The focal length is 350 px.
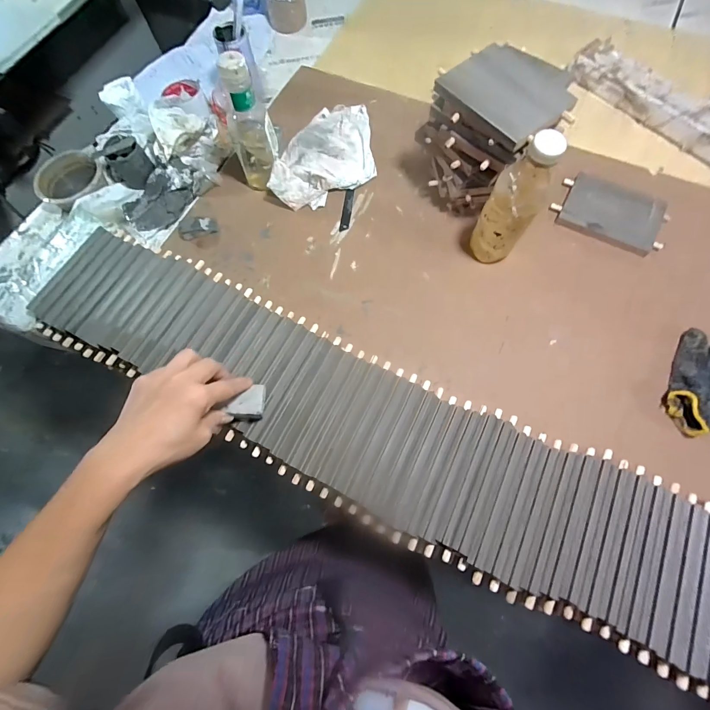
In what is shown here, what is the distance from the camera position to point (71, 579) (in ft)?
0.947

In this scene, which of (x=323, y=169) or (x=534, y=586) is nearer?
(x=534, y=586)

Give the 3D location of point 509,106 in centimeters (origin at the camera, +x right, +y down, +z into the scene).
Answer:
(20.7, -33.3, 46.5)

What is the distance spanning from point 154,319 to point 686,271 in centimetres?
84.4

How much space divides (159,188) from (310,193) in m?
0.297

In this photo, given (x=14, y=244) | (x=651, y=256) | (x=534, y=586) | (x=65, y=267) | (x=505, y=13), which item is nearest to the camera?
(x=534, y=586)

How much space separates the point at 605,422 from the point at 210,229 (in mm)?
719

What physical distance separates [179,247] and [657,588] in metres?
0.802

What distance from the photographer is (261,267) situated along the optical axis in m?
0.617

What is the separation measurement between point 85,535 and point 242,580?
31.3 cm

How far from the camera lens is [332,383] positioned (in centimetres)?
43.6

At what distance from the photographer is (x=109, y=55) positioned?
1421mm

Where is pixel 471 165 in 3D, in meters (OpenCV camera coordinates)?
(0.175, -0.285, 0.522)

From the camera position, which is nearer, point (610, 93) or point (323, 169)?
point (323, 169)

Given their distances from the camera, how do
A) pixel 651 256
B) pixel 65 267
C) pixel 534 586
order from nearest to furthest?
pixel 534 586, pixel 65 267, pixel 651 256

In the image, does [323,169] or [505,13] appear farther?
[505,13]

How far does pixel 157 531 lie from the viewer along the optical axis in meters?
1.296

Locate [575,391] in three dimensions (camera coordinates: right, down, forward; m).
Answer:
(0.331, 0.055, 0.519)

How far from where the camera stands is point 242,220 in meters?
0.646

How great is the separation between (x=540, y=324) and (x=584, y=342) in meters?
0.069

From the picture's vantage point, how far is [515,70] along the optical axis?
48.9 cm

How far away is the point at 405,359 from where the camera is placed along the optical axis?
21.74 inches

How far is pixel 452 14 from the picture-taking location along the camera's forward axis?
31.51 inches
